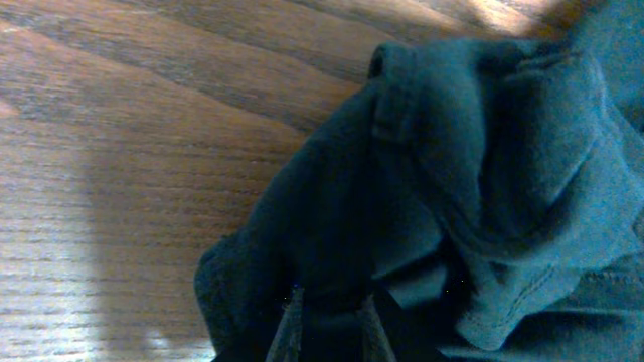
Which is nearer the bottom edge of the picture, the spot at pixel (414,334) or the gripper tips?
the spot at pixel (414,334)
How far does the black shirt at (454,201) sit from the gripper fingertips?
4.9 centimeters
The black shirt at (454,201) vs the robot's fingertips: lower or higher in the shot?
higher
